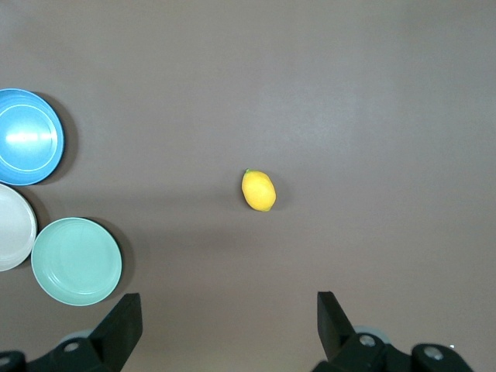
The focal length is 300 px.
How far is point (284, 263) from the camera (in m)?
0.645
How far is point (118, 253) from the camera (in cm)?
64.7
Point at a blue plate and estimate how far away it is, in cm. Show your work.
Position in the image: (32, 133)
Opposite edges: (31, 93), (31, 184)
Size in the image = 184 - 93 = 91 px
Real size ~ 18.9 cm
Depth = focal length * real size / size in the image = 300 * 18.9 / 91 = 62.3 cm
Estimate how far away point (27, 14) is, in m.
0.606
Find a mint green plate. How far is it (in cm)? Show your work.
Position in the image: (76, 261)
Opposite edges: (32, 261), (121, 261)
Size in the image = 121 - 32 = 89 px
Real size ~ 19.8 cm
Depth = focal length * real size / size in the image = 300 * 19.8 / 89 = 66.7 cm
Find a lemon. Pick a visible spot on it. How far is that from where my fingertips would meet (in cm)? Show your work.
Where the fingertips would meet: pixel (230, 296), depth ~ 16.4 cm
Lemon: pixel (259, 191), depth ~ 57.5 cm
Ahead = object depth - fingertip depth = 57.5 - 16.4 = 41.1 cm
Right of the fingertips ~ 2.8 cm
Down from the fingertips ~ -5.1 cm
Straight-line distance = sqrt(ahead**2 + right**2 + down**2) = sqrt(41.1**2 + 2.8**2 + (-5.1)**2) = 41.5 cm
